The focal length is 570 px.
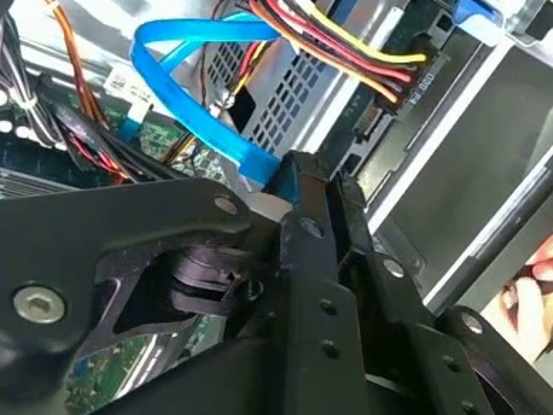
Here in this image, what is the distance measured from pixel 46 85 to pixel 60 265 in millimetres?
180

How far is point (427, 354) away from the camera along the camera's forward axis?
91 mm

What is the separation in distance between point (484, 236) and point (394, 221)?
7.1cm

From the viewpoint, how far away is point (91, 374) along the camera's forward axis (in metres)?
0.372

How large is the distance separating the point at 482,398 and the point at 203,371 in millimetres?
43

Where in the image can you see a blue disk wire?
[175,97]

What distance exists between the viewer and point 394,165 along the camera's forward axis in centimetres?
20.6

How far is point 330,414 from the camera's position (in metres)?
0.069

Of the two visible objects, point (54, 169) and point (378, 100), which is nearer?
point (378, 100)

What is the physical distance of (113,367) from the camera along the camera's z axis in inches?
13.65

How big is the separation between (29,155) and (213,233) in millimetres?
217

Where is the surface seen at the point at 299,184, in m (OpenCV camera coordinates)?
(0.006, -0.006, 0.142)

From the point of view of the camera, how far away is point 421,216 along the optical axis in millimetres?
265

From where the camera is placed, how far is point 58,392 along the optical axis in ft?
0.233

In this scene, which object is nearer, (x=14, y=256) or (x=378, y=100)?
(x=14, y=256)

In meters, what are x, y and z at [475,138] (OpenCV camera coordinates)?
(0.089, -0.031, 0.252)

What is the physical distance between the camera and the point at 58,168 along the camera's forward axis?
29.6cm

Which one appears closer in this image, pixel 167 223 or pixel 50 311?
pixel 50 311
